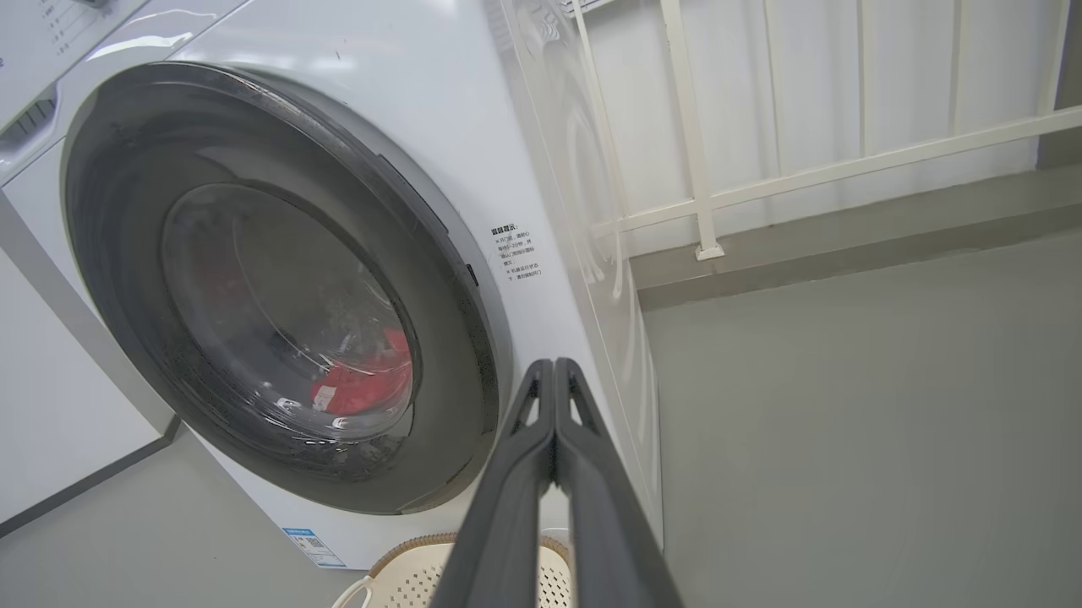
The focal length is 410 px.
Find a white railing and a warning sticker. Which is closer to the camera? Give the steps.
White railing: at (670, 212), depth ≈ 101.6 cm
Warning sticker: at (512, 239), depth ≈ 31.7 cm
Compare the depths: 31.7 < 101.6
Answer: warning sticker
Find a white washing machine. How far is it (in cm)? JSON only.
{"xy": [306, 174], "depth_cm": 29.4}
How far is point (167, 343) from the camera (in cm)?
45.4
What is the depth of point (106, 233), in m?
0.375
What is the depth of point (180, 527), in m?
0.930
